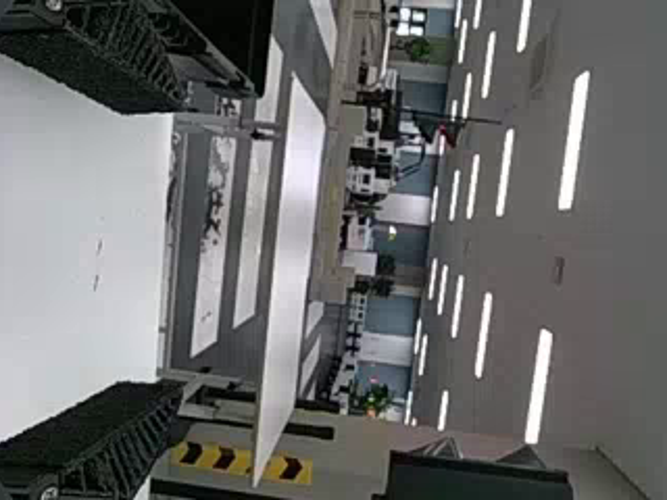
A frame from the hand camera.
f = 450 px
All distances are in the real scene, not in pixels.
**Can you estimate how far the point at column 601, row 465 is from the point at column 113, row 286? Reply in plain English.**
The distance from the point at column 113, row 286 to the point at column 601, row 465 is 332 cm.

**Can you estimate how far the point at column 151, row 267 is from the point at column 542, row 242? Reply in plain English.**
The distance from the point at column 542, row 242 to the point at column 151, row 267 is 480 cm.

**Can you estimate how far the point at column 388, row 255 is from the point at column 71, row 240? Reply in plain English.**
The distance from the point at column 71, row 240 to the point at column 388, row 255 is 1234 cm.

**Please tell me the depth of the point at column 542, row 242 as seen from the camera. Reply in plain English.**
From the viewpoint of this photo, the point at column 542, row 242 is 471 cm away.

